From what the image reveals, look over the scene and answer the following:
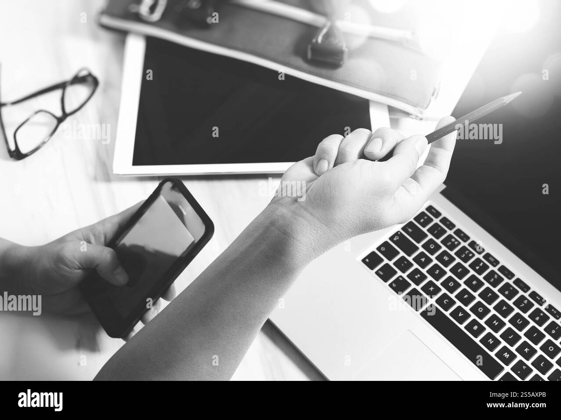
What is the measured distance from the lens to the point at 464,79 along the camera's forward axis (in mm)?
716

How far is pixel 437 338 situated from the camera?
53 cm

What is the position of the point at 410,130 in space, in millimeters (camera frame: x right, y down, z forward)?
(200, -123, 677)

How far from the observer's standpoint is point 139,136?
2.15 ft

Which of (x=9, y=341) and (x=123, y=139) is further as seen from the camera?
(x=123, y=139)

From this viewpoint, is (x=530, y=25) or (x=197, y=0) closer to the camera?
(x=530, y=25)

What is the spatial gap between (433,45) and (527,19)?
15 cm

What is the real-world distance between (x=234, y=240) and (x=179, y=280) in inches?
5.3

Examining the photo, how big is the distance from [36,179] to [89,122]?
120mm

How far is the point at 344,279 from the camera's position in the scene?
1.85 feet

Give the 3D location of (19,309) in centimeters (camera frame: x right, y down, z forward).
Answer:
(-34, 13, 57)

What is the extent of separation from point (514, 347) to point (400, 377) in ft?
0.47

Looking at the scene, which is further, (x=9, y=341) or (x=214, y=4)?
(x=214, y=4)

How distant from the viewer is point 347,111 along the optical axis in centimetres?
66

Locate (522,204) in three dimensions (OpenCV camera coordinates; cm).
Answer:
(31, -1, 56)

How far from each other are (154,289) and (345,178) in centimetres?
26

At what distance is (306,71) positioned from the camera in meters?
0.68

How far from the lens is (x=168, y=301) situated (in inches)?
22.3

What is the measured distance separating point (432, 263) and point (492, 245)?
87mm

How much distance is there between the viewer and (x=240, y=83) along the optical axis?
70 cm

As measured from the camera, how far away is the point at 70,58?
76 centimetres
